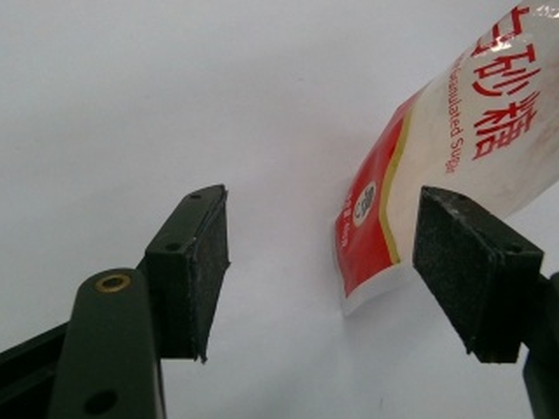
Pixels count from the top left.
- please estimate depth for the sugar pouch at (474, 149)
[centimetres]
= 12.5
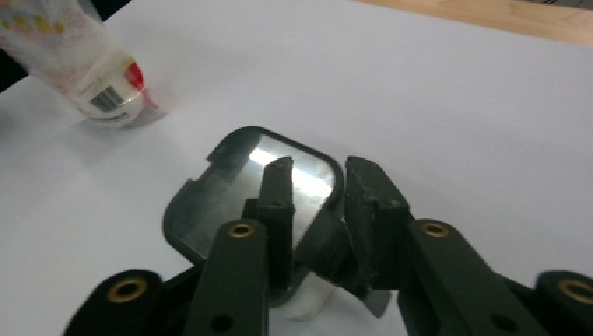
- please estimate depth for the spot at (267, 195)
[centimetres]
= 8.2
